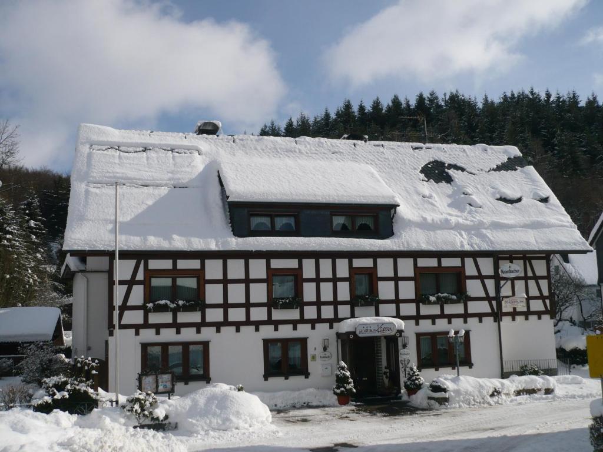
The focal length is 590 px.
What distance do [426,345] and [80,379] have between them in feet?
40.3

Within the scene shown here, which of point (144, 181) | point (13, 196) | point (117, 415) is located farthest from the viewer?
point (13, 196)

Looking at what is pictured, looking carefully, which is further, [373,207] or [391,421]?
[373,207]

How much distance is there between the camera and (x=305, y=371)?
67.7 feet

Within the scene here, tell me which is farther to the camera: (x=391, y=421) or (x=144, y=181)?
(x=144, y=181)

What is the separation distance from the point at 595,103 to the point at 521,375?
6239 centimetres

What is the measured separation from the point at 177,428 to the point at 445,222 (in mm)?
13191

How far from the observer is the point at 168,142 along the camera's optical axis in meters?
24.5

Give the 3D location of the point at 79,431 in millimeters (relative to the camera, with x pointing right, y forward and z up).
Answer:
(-4880, 12992, -4517)

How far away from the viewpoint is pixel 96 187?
843 inches

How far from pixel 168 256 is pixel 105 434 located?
844 centimetres

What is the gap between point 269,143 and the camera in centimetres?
2611

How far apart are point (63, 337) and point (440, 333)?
104 feet

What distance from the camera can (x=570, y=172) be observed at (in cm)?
6419

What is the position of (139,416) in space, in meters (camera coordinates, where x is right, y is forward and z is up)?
(-4.05, 14.78, -4.77)

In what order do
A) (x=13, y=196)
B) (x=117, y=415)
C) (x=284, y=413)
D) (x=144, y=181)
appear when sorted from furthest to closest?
(x=13, y=196) > (x=144, y=181) > (x=284, y=413) > (x=117, y=415)

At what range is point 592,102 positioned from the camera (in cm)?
7438

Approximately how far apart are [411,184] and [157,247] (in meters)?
11.5

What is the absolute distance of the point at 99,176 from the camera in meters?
21.9

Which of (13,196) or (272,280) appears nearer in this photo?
(272,280)

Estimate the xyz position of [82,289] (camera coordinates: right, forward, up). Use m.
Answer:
(-8.16, 21.95, -2.38)

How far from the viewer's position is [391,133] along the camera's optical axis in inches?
2618

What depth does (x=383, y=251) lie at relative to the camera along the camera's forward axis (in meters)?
21.7
